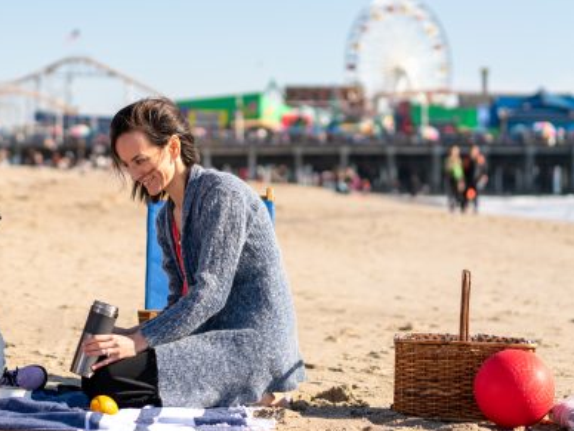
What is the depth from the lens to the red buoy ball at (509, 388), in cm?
372.3
